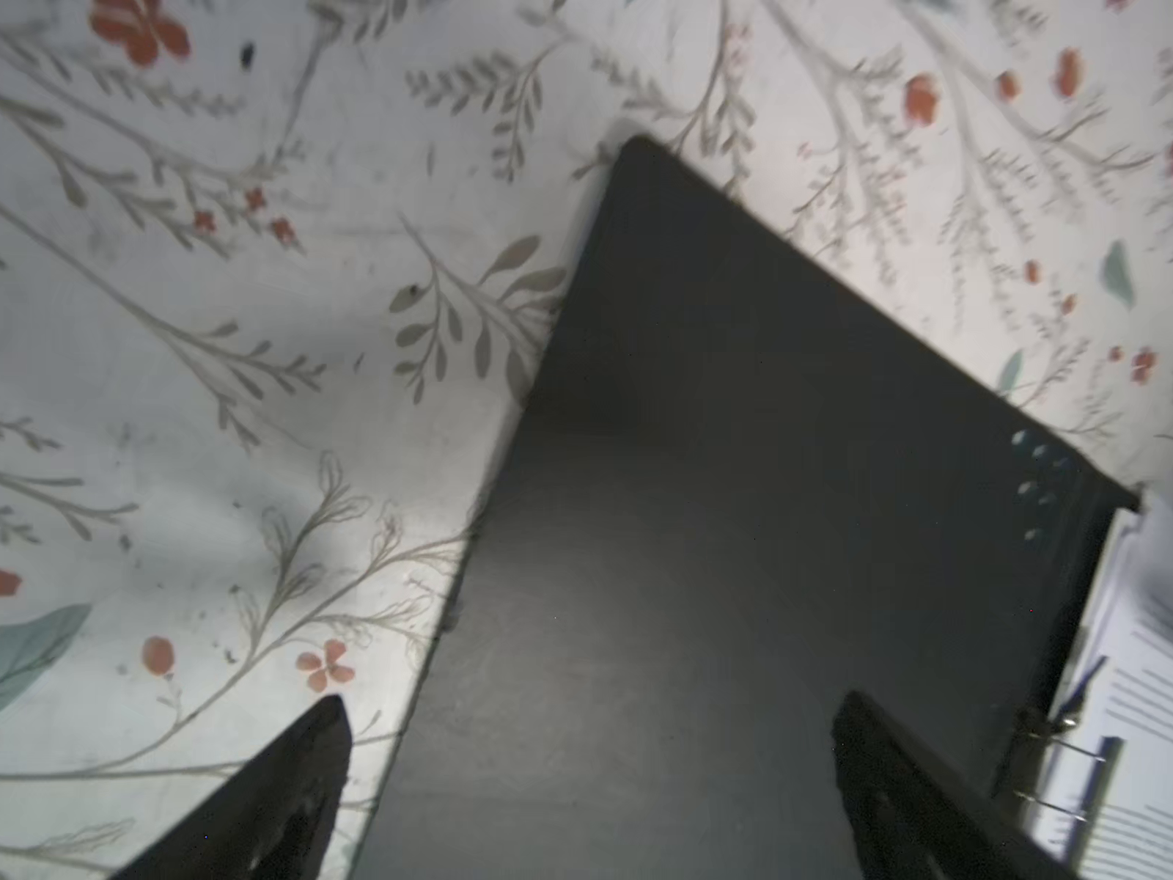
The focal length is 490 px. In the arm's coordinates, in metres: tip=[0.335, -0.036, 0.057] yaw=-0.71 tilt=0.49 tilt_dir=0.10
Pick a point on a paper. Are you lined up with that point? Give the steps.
Paper: pixel (1164, 667)
Where the gripper would land: (531, 622)
Offset right in the picture ≈ 0.350 m
Offset up in the picture ≈ -0.085 m
Picture right, in the arm's axes = (cos(yaw), sin(yaw)) = (cos(-0.71), sin(-0.71)) = (0.758, -0.652)
Picture up, in the arm's axes = (-sin(yaw), cos(yaw)) = (0.652, 0.758)
Move = offset right × picture right + offset up × picture up = 0.350 × (0.758, -0.652) + (-0.085) × (0.652, 0.758) = (0.210, -0.293) m
Target = tip + move = (0.335, -0.036) + (0.210, -0.293) = (0.545, -0.329) m
Length of the move = √(0.210² + (-0.293)²) = 0.360 m
Lined up (within 0.02 m)? 0.360 ≥ 0.02, so no
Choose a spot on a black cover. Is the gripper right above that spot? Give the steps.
Black cover: pixel (759, 518)
Where the gripper would land: (531, 622)
Offset right in the picture ≈ 0.073 m
Offset up in the picture ≈ 0.019 m
Picture right, in the arm's axes = (cos(yaw), sin(yaw)) = (cos(-0.71), sin(-0.71)) = (0.758, -0.652)
Picture up, in the arm's axes = (-sin(yaw), cos(yaw)) = (0.652, 0.758)
Move = offset right × picture right + offset up × picture up = 0.073 × (0.758, -0.652) + 0.019 × (0.652, 0.758) = (0.068, -0.033) m
Target = tip + move = (0.335, -0.036) + (0.068, -0.033) = (0.403, -0.069) m
Length of the move = √(0.068² + (-0.033)²) = 0.076 m
Lined up (within 0.02 m)? 0.076 ≥ 0.02, so no
